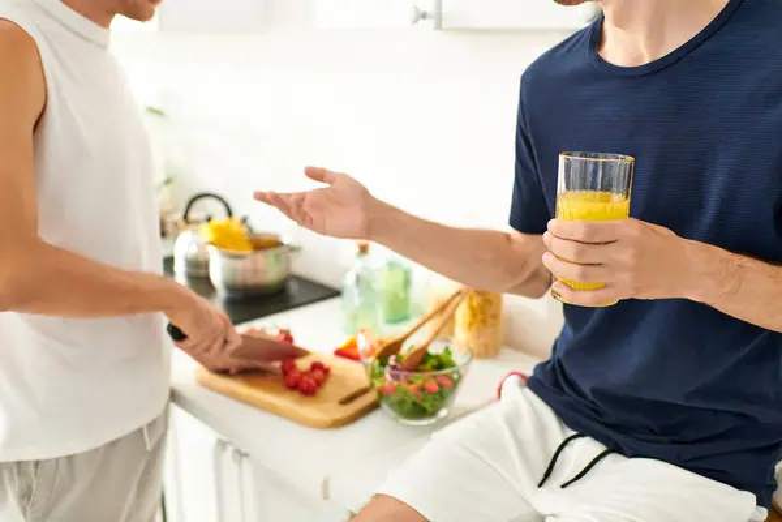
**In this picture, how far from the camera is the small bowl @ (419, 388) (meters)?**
1.75 m, roughly.

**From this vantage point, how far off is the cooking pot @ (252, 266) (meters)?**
Depth: 2.30 m.

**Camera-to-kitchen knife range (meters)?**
It's about 1.90 m away.

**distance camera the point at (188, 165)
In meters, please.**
Its depth is about 2.92 m.

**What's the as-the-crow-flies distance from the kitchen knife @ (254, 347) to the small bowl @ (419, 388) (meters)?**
They're about 0.32 m apart.

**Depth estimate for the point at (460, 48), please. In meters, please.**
Looks like 2.07 m.

